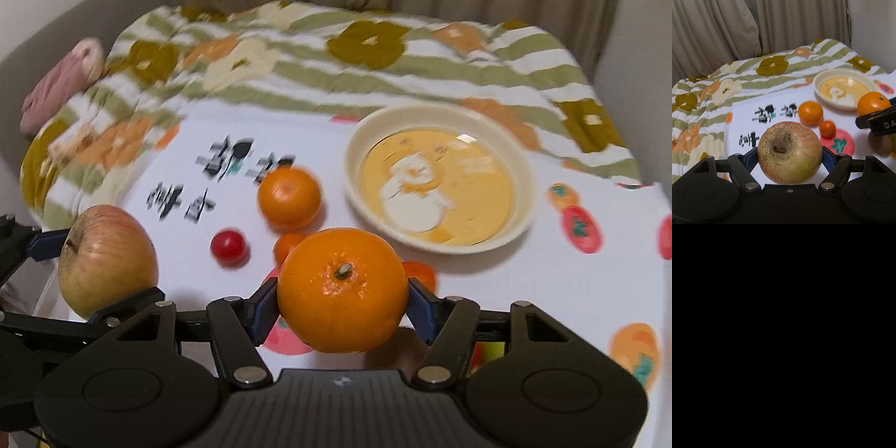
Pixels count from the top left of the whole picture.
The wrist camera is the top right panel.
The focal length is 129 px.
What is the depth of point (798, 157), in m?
0.11
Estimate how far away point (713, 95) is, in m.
0.84
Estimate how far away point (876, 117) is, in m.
0.10
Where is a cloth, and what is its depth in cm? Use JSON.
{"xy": [750, 124], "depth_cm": 33.7}
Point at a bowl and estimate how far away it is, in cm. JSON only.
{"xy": [843, 88], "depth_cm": 37.1}
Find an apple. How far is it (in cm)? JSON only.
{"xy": [790, 152], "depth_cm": 11.4}
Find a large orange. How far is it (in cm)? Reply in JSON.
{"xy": [873, 103], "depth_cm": 15.3}
